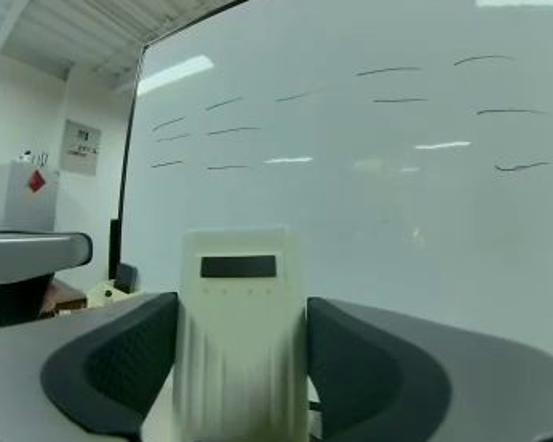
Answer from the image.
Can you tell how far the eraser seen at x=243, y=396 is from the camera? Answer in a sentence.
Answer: The eraser seen at x=243, y=396 sits about 0.081m away.
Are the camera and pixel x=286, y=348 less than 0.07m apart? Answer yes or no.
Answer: No
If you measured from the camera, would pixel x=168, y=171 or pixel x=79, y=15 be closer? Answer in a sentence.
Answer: Pixel x=168, y=171 is in front.
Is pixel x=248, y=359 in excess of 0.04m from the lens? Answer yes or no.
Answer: Yes
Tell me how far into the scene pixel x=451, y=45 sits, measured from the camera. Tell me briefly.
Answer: Approximately 0.303m.
